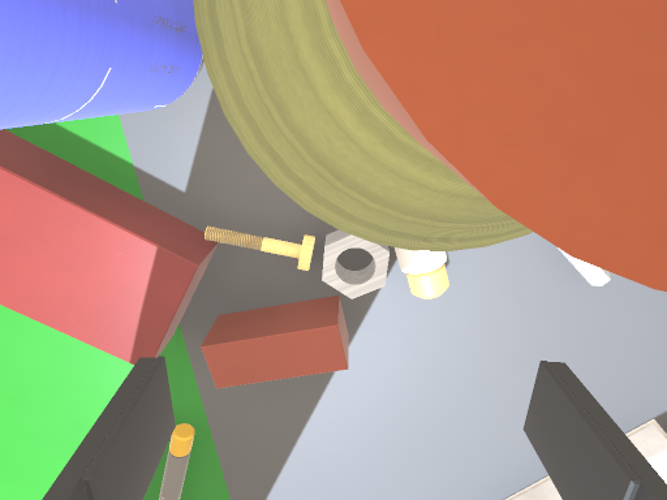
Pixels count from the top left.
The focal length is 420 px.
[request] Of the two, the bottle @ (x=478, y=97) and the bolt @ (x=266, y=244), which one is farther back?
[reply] The bolt is further away.
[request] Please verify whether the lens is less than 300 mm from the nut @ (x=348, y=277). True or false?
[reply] True
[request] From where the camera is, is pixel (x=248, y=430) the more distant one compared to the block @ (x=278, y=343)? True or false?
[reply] True
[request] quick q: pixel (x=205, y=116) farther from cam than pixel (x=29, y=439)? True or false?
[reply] False
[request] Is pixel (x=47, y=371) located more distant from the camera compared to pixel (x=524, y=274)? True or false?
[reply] True
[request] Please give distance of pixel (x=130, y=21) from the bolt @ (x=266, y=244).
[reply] ~89 mm
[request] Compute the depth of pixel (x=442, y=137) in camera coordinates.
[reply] That's 10 mm.
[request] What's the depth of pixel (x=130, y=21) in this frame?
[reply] Estimated at 97 mm.
